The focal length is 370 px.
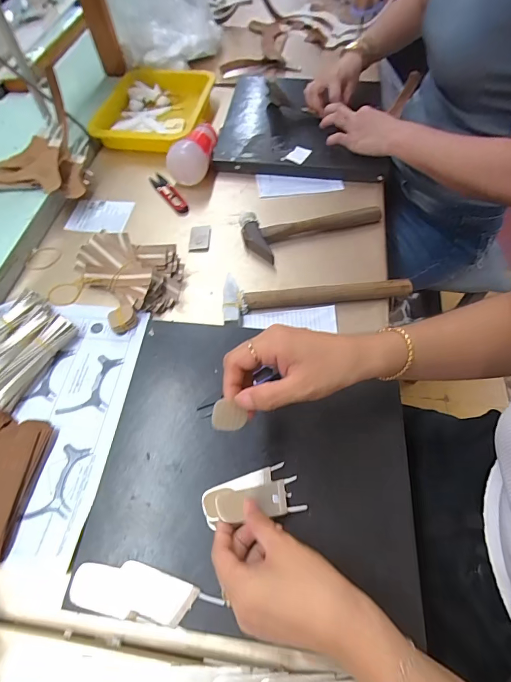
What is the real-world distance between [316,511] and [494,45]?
589 mm

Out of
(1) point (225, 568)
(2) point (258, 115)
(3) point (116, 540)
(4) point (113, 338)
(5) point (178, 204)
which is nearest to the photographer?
(1) point (225, 568)

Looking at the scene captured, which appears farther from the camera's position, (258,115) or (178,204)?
(258,115)

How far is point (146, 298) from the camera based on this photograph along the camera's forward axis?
489 millimetres

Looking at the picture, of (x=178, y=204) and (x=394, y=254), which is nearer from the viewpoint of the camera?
(x=178, y=204)

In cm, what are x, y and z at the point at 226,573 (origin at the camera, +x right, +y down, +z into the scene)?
(-2.2, 17.1, 27.2)

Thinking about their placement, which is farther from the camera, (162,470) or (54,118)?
(54,118)

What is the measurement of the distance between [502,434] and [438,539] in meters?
0.16

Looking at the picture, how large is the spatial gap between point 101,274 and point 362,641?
47.9 cm

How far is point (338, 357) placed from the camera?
11.37 inches

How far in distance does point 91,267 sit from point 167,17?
0.74m

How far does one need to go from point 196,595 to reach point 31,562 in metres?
0.17

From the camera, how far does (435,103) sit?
23.01 inches

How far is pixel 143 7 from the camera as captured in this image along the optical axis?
852 millimetres

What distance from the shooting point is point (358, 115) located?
1.938ft

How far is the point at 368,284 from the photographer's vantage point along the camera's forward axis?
19.44 inches

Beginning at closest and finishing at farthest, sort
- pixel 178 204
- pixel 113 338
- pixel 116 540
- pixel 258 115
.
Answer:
pixel 116 540
pixel 113 338
pixel 178 204
pixel 258 115

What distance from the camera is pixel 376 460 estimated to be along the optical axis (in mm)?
386

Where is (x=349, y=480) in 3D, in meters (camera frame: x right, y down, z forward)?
(0.095, 0.141, 0.373)

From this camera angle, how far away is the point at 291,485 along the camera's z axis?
0.36 meters

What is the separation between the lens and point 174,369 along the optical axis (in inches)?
16.93

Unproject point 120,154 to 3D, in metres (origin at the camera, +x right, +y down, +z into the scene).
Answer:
(-0.252, -0.347, 0.689)

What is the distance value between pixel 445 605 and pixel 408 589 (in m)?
0.06
